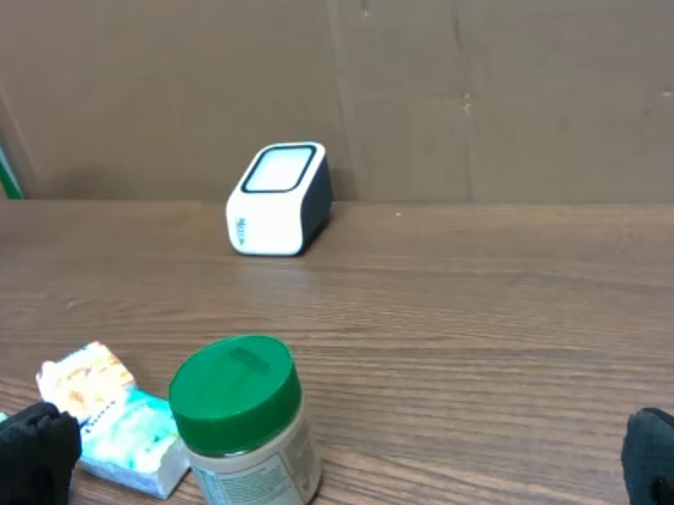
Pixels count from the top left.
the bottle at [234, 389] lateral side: Left
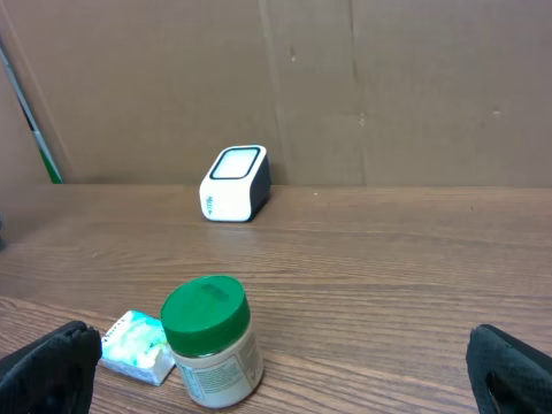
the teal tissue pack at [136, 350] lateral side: Left
